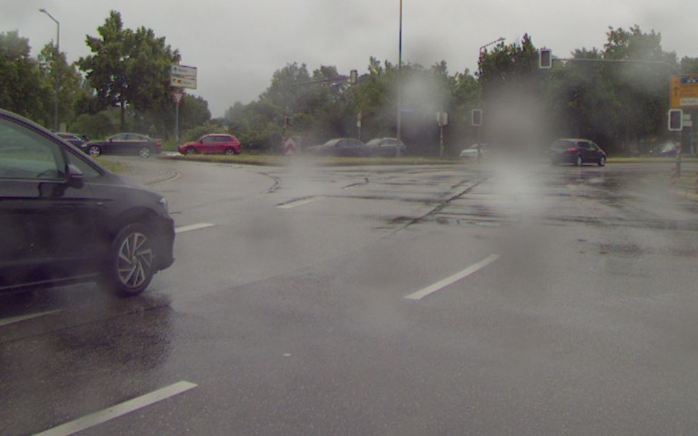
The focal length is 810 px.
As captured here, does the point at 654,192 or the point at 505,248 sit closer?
the point at 505,248

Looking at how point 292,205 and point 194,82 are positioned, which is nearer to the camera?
point 292,205

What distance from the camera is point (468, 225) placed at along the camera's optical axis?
12.2 m

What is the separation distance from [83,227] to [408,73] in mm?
64526

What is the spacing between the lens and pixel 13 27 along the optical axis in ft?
201

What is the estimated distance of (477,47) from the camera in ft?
243

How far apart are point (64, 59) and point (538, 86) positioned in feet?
144

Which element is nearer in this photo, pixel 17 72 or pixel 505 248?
pixel 505 248

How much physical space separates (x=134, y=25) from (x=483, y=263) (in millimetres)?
55545

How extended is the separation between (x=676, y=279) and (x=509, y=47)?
1518 inches

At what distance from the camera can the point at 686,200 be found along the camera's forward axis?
23395 millimetres

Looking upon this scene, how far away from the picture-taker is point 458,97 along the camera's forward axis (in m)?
70.3

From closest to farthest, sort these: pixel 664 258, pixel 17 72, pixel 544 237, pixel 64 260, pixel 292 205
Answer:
pixel 64 260 → pixel 544 237 → pixel 292 205 → pixel 664 258 → pixel 17 72

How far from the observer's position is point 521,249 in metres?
10.1

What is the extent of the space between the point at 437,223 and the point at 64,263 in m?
7.09

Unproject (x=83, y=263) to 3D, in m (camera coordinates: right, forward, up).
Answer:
(-2.08, 6.31, -0.34)

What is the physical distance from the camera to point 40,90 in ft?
203

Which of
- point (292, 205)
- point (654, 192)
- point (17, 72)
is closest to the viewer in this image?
point (654, 192)

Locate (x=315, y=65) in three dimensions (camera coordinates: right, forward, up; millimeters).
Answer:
(-1473, 35356, 6454)

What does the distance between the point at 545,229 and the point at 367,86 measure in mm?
57696

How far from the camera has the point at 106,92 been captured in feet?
201

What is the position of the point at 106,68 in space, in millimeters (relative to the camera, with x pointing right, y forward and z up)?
(-18197, 59266, 10682)

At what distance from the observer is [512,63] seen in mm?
75529
